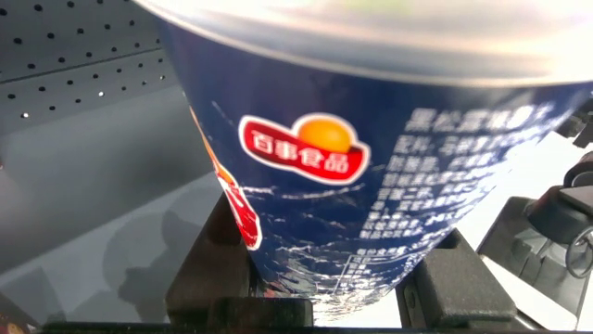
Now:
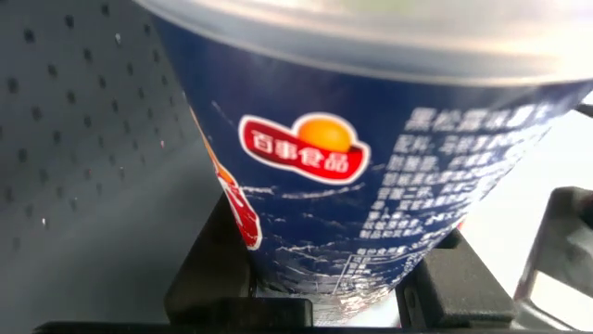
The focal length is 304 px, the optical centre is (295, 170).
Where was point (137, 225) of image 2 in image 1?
[148, 115]
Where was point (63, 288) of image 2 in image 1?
[83, 139]
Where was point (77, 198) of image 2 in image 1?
[106, 83]
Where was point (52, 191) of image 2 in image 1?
[91, 68]
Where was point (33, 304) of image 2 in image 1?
[59, 143]
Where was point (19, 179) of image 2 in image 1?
[72, 47]
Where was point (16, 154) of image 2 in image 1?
[76, 24]
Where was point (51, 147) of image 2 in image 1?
[101, 30]
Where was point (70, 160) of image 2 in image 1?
[111, 47]
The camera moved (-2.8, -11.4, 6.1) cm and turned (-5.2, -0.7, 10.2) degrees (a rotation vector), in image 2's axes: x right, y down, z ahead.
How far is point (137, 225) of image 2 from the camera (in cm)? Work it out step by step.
Same point in image 1: (148, 115)
Lens distortion: small
Without the rotation = (148, 115) rotated by (5.2, 0.7, -10.2) degrees = (140, 114)
Shift in y = 114 - 225 = -111 px
Pixels from centre = 114 - 170 = -56 px
Depth = (focal length * move down - pixels from centre * move ahead) / shift = (304 * (-11.4) - (-56) * 6.1) / (-111) = (-3465.6 - (-341.6)) / (-111) = -3124 / (-111) = 28.1 cm
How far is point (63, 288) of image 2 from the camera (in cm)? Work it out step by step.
Same point in image 1: (83, 139)
Lens distortion: small
Without the rotation = (83, 139) rotated by (5.2, 0.7, -10.2) degrees = (82, 149)
Shift in y = 149 - 288 = -139 px
Pixels from centre = 149 - 170 = -21 px
Depth = (focal length * move down - pixels from centre * move ahead) / shift = (304 * (-11.4) - (-21) * 6.1) / (-139) = (-3465.6 - (-128.1)) / (-139) = -3337.5 / (-139) = 24.0 cm
